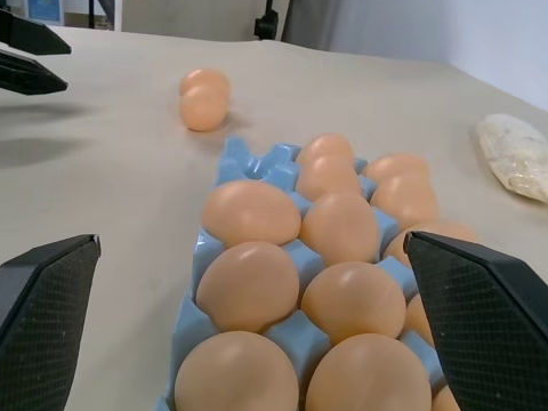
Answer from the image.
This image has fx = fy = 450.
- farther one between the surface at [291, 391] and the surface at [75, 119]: surface at [75, 119]
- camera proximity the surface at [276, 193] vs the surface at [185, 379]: surface at [185, 379]
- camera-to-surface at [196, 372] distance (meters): 0.136
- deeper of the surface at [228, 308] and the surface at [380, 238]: surface at [380, 238]
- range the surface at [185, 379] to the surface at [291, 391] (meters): 0.033
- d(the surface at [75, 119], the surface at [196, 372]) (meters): 0.328
